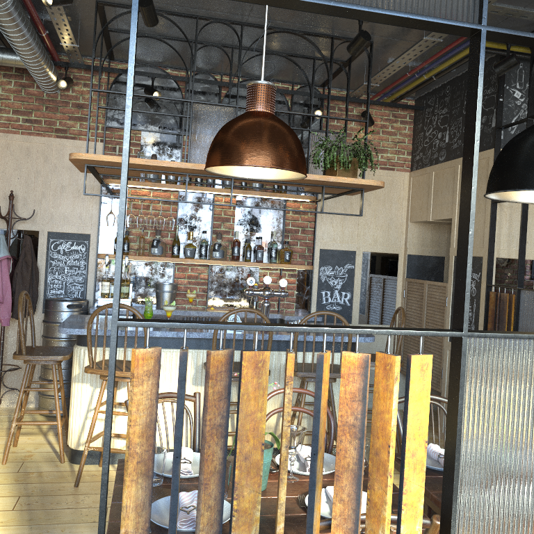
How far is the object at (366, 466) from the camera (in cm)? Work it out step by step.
Edges: (368, 435), (365, 491)
True size ≈ 20.1 cm
Apparent size = √((368 - 365)² + (491 - 435)²) = 56 px
Focal length ≈ 610 px
Distance from the camera = focal length × true size / apparent size = 610 × 20.1 / 56 = 218.9 cm
